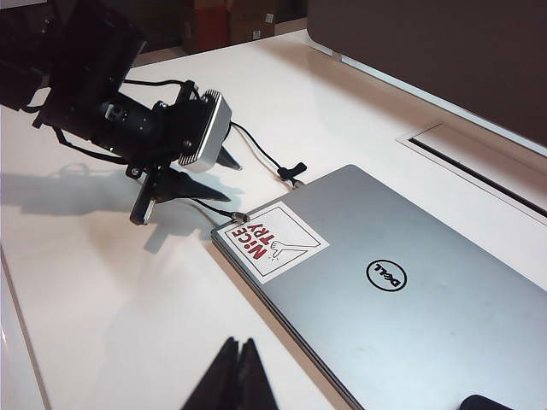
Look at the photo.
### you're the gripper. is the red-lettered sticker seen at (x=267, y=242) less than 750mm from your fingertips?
Yes

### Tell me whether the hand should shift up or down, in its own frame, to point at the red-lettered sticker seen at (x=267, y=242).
Down

